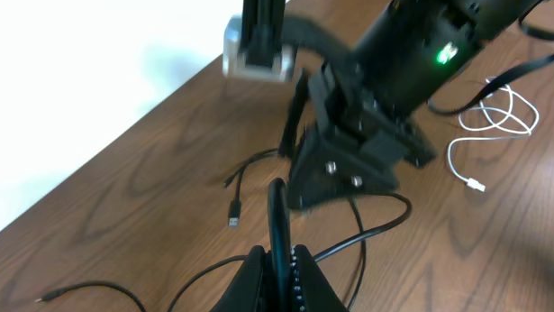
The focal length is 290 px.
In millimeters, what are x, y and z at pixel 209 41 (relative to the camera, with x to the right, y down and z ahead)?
(-135, -230, 586)

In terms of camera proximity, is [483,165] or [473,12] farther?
[483,165]

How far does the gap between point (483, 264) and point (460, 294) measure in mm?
59

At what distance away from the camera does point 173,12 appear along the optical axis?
1.585 feet

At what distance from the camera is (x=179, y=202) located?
45.8 centimetres

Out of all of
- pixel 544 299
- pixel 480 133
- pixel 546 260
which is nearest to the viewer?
pixel 544 299

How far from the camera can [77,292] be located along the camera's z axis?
0.389m

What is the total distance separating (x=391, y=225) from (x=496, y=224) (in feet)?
0.538

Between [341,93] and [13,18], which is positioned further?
[13,18]

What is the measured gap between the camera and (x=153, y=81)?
1.721 ft

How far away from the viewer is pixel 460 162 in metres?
0.496

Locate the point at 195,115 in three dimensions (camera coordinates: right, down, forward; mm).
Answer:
(-153, -75, 548)

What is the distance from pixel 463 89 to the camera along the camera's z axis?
584 millimetres

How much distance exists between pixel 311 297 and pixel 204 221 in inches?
15.85

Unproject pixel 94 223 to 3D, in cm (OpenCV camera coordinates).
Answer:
(-27.6, 10.1, 44.0)

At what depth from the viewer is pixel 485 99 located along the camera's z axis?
57.0 centimetres

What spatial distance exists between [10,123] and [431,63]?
18.68 inches

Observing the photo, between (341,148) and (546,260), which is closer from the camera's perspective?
(341,148)

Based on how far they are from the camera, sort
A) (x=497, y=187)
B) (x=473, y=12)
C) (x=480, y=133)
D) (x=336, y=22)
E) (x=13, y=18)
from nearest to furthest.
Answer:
(x=473, y=12) → (x=13, y=18) → (x=497, y=187) → (x=480, y=133) → (x=336, y=22)

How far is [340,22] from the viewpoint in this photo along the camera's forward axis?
696 mm

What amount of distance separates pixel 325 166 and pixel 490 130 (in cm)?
51.0

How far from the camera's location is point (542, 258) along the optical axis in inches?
16.29

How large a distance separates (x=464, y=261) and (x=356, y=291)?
0.166 m
